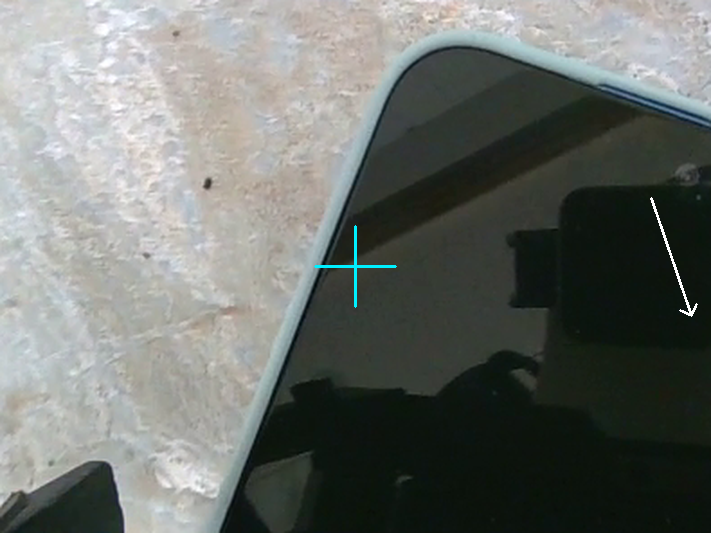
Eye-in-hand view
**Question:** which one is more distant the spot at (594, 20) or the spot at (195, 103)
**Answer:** spot at (195, 103)

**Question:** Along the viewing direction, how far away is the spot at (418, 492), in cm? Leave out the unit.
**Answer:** 10.3

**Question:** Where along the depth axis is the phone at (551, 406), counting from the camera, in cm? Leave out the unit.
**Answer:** 9.6

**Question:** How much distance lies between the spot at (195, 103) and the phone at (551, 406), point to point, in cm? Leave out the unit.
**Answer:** 7.6

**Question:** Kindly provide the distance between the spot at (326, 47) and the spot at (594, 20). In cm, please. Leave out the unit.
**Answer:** 4.2

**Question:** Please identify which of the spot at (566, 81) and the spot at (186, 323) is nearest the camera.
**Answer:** spot at (566, 81)

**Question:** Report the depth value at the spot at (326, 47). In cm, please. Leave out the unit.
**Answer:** 11.4

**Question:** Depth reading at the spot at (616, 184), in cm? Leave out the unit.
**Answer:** 9.3

